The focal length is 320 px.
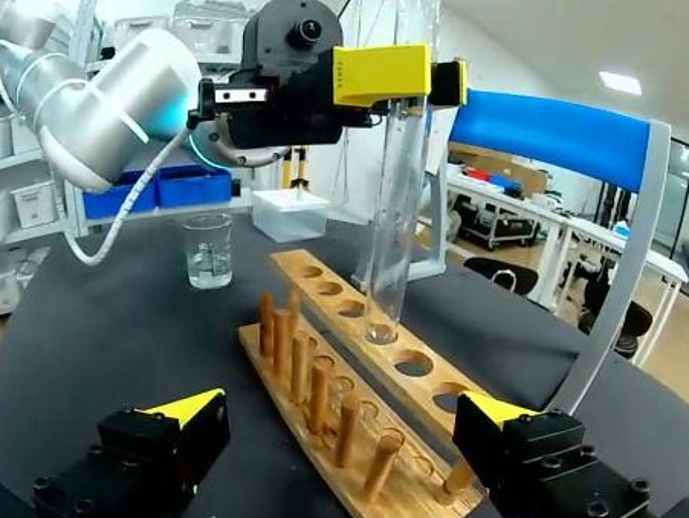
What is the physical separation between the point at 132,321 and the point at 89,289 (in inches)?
5.01

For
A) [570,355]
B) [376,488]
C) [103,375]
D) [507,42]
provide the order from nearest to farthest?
[376,488] → [103,375] → [570,355] → [507,42]

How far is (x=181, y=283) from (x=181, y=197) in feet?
4.471

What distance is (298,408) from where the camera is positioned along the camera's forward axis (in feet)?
0.689

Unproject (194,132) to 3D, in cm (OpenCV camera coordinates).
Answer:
(-13.2, -11.4, 24.9)

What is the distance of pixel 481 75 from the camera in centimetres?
322.1

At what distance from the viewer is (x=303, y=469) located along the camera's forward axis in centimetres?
17.5

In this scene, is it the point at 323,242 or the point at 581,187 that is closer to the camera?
the point at 323,242

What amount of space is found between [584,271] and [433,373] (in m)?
3.287

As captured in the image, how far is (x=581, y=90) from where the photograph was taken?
3838 millimetres

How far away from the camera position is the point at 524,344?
327 mm

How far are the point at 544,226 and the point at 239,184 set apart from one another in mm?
3783

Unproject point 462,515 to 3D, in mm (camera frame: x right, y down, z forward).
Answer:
(69, 147, 134)

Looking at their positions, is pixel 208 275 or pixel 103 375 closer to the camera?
pixel 103 375

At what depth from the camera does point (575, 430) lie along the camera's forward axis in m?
0.058

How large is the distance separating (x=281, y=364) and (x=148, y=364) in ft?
0.431

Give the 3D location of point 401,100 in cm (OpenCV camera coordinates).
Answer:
(2.5, -7.0, 12.8)

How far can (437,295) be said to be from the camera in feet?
1.391

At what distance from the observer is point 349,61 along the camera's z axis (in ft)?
0.376

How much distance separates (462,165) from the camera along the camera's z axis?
2.197 m

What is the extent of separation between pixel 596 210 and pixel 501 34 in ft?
11.165

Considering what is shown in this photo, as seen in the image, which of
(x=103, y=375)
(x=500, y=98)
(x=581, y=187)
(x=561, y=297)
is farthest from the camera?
(x=581, y=187)

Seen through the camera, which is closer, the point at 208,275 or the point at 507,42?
the point at 208,275
